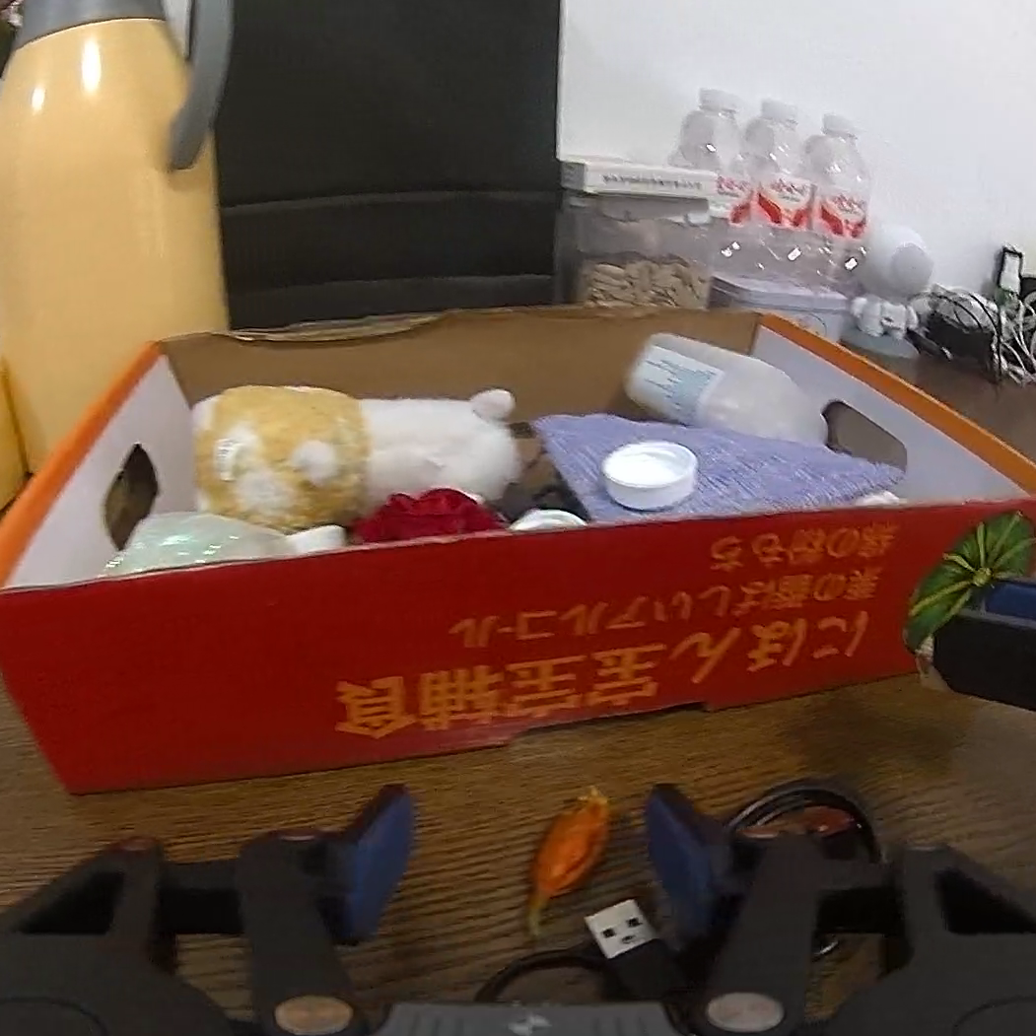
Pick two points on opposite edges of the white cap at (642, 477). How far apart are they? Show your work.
True span ≈ 3.0 cm
Edge pixels: (601, 477), (696, 477)
Span in the image = 696 - 601 = 95 px
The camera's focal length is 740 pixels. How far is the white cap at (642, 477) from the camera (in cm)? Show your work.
Distance from the camera = focal length × true span / span in the image = 740 × 3.0 / 95 = 23.4 cm
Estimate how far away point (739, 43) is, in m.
0.488
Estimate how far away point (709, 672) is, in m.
0.202
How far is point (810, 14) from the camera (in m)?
0.473
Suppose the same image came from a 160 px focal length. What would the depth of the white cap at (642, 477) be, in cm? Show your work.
Distance from the camera = focal length × true span / span in the image = 160 × 3.0 / 95 = 5.1 cm
